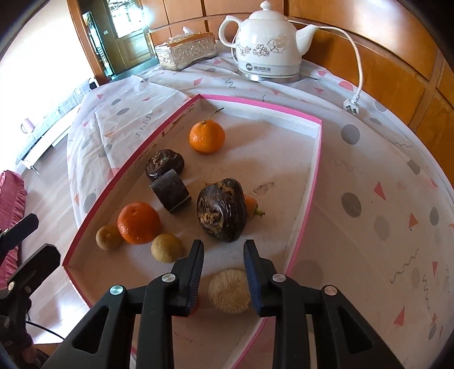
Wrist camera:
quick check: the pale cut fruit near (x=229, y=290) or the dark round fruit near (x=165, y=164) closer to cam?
The pale cut fruit
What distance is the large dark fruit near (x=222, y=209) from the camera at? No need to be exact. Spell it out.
One hundred twenty-three millimetres
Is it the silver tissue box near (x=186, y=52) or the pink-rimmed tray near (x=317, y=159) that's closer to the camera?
The pink-rimmed tray
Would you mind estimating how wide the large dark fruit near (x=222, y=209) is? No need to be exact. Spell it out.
Thirty-eight millimetres
